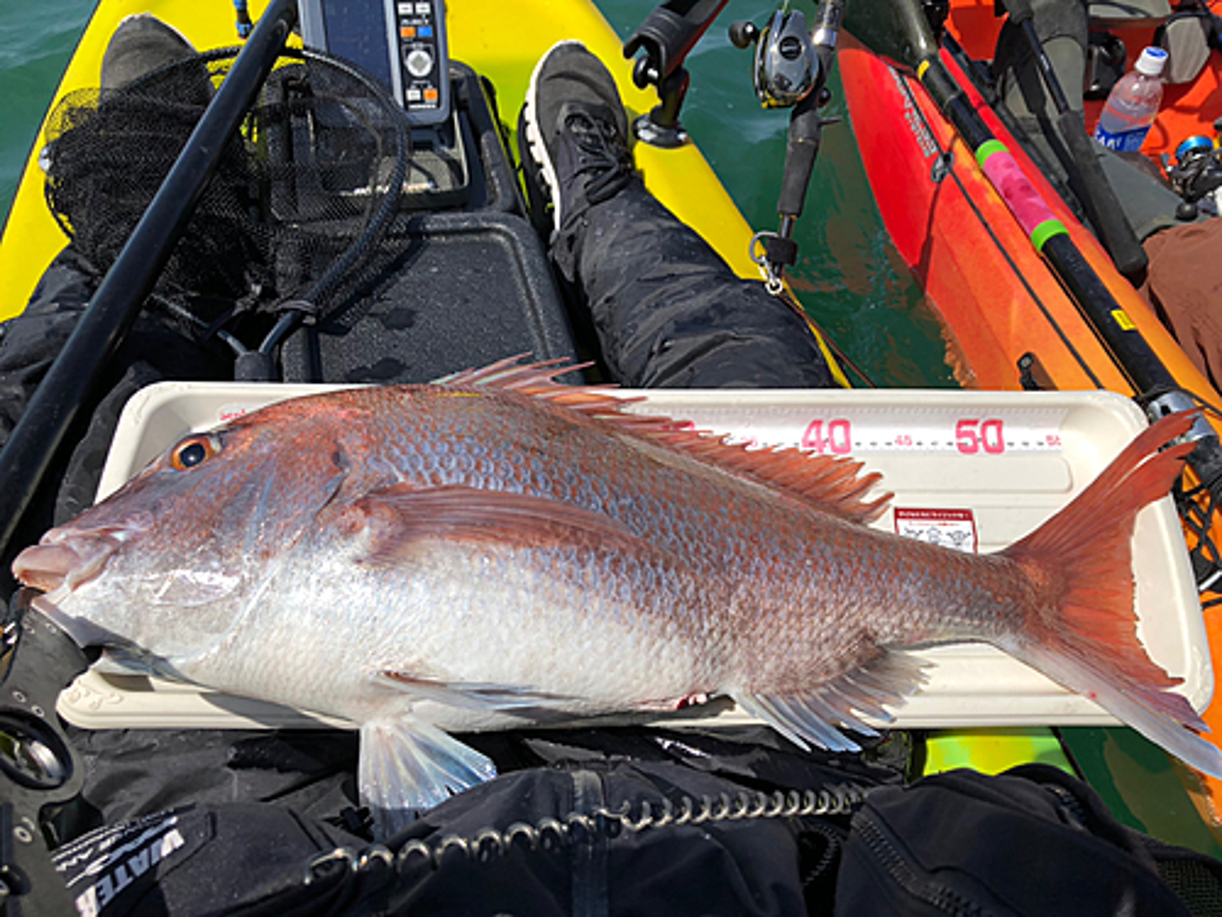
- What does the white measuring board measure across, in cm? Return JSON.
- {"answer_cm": 23.9}
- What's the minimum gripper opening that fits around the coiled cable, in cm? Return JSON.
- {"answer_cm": 1.6}
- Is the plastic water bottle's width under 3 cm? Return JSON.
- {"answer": false}
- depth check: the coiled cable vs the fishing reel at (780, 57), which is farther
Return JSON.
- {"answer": "fishing reel"}
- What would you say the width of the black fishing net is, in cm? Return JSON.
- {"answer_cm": 33.3}
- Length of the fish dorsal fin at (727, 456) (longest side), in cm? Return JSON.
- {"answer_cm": 29.0}
